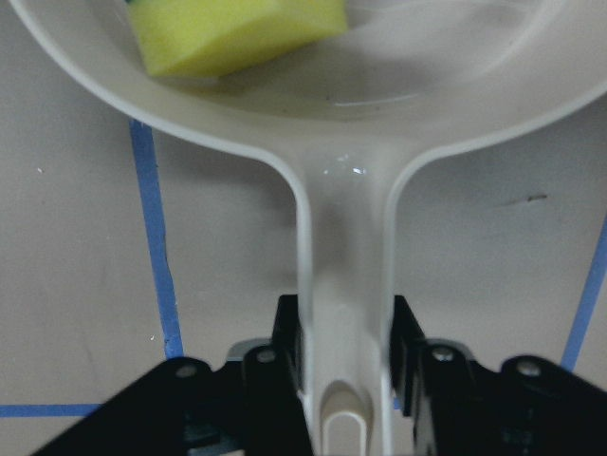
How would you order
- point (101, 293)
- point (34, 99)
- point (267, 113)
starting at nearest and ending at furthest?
point (267, 113) → point (34, 99) → point (101, 293)

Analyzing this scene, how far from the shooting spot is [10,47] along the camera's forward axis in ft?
0.62

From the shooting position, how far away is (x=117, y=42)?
154 mm

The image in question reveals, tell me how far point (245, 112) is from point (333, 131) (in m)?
0.04

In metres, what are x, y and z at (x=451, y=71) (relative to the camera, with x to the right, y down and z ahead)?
(0.059, -0.063, 0.179)

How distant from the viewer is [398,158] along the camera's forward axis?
14.5 cm

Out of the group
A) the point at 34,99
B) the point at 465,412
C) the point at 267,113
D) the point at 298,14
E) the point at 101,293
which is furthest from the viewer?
the point at 101,293

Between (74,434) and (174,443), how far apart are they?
1.8 cm

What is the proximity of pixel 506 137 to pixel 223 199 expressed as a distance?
0.13 meters

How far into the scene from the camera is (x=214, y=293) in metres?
0.23

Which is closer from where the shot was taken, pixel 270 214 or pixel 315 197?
pixel 315 197

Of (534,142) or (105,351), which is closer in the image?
(534,142)

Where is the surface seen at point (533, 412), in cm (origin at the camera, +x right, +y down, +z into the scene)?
(4.9, 4.1, 9.6)

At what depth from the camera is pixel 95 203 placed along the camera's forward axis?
0.21 m

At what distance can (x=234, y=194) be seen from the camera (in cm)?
21.4

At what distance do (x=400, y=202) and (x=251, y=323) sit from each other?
0.332 ft

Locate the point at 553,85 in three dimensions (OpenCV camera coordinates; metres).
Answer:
(0.080, -0.046, 0.142)

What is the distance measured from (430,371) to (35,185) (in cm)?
19.8

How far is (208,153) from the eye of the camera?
208 mm

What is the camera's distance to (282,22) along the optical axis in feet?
0.47

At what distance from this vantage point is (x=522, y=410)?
0.321 ft

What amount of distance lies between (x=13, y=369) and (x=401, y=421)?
21.3 cm

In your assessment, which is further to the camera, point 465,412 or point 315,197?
point 315,197
